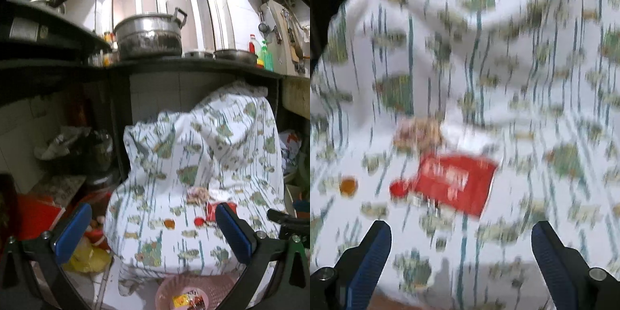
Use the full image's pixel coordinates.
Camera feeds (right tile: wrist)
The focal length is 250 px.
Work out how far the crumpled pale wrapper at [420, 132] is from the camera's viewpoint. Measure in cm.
Approx. 37 cm.
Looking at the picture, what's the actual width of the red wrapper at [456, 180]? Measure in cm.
Approx. 10 cm.
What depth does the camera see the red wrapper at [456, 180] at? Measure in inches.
Approx. 13 in.
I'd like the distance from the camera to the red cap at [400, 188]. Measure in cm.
Approx. 34 cm.
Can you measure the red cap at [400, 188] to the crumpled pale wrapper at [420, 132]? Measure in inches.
Approx. 4 in.
